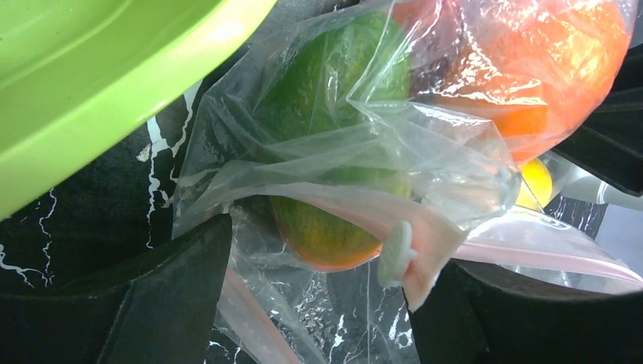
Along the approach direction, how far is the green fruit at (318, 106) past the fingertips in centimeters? about 1.2 centimeters
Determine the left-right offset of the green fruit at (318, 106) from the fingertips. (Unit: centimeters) right: 0.3 centimeters
